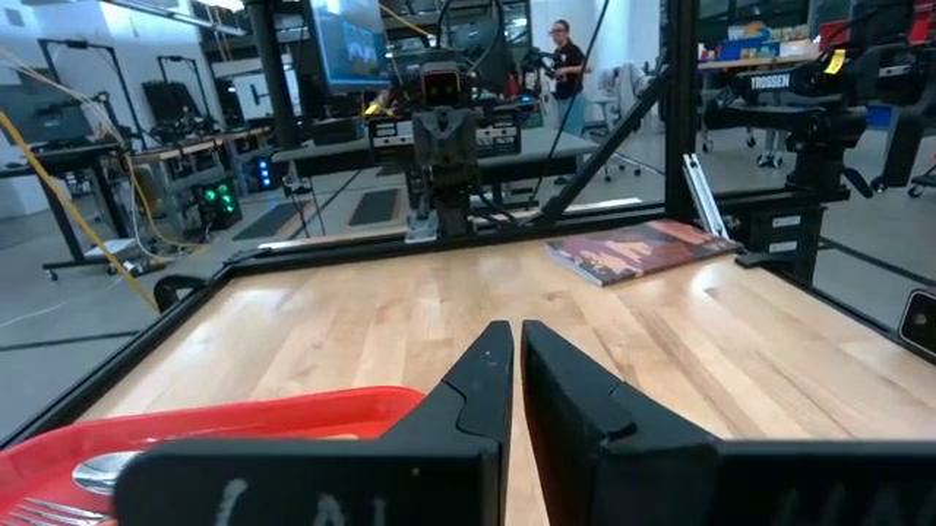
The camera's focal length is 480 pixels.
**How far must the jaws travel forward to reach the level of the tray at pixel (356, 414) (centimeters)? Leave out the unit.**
22.5

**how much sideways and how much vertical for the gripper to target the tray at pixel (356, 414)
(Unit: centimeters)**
left: 10.5, down: 18.9

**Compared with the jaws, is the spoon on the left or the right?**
left

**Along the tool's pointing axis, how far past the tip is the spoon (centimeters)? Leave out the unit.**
16.4

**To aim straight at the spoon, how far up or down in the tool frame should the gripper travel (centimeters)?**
down: 19.6

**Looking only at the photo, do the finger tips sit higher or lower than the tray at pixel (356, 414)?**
higher

